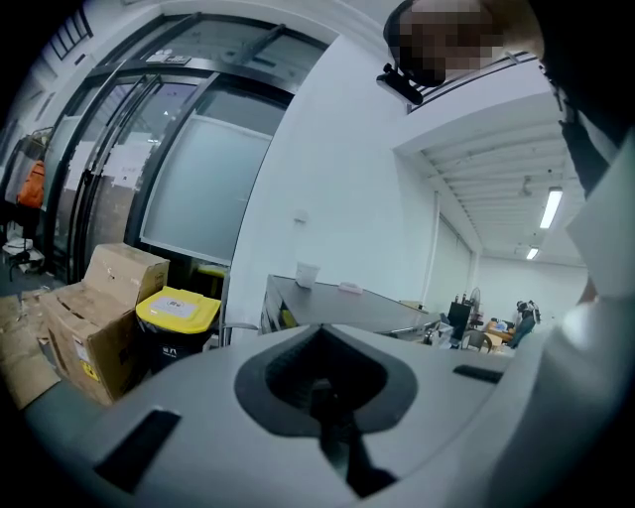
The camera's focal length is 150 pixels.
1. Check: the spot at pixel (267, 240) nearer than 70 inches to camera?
yes
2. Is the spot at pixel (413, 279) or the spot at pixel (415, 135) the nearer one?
I'd say the spot at pixel (415, 135).
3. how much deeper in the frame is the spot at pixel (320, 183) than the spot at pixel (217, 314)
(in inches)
I'd say 13.2 inches.
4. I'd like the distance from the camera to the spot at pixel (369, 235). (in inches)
Depth: 51.4 inches.
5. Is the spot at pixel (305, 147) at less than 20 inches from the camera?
no
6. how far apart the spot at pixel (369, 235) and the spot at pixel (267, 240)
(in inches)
Around 34.4 inches.
